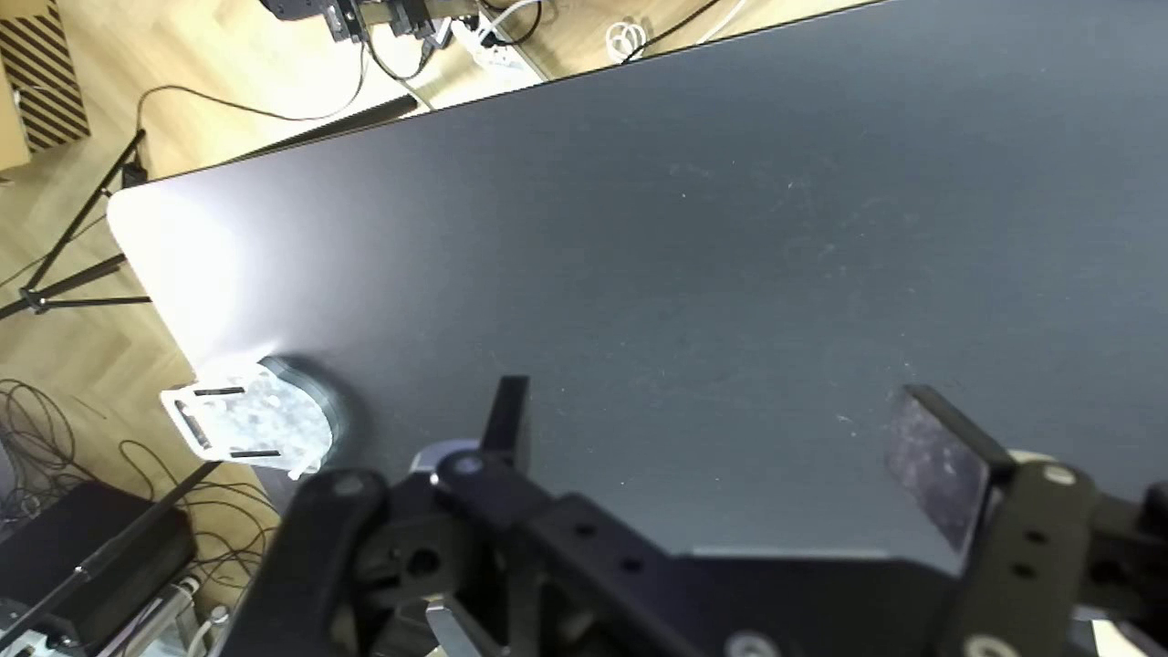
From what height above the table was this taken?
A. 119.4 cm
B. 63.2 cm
B.
